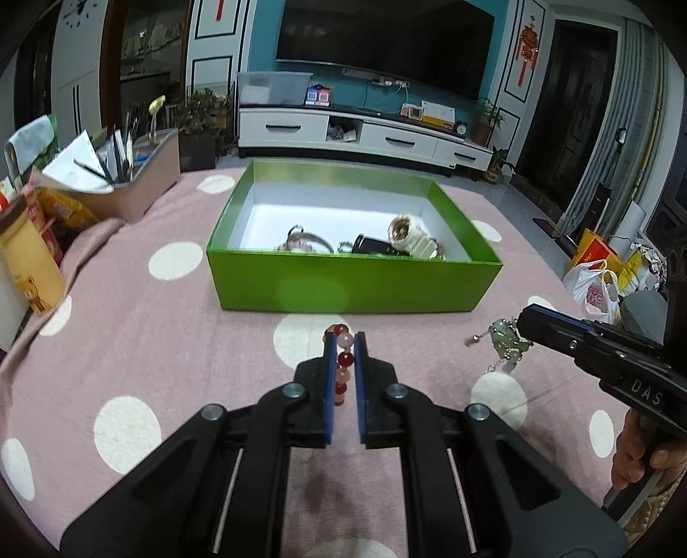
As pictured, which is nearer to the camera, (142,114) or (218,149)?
(218,149)

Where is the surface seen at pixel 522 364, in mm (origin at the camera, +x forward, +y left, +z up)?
(234, -202, -104)

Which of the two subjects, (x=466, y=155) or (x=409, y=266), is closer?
(x=409, y=266)

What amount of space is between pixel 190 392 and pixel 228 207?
17.3 centimetres

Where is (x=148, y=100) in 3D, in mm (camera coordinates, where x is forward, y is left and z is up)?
(2030, 2393, 2105)

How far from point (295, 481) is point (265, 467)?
5.21 inches

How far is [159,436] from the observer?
0.133 m

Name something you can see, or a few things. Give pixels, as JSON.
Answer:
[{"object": "thin silver chain", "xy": [508, 343]}]

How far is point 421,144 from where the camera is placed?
1.771 meters

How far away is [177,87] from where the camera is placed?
7.663ft

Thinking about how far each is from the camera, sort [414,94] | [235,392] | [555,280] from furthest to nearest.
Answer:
[414,94], [555,280], [235,392]

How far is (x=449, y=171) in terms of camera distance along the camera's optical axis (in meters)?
1.983

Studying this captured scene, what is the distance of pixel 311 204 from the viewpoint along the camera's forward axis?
1.280 ft

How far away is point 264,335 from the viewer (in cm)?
22.4

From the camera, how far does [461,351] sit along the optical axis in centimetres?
24.1

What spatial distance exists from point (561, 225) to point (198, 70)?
3281mm

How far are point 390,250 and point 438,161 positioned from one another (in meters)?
1.918

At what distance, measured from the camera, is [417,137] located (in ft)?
5.667
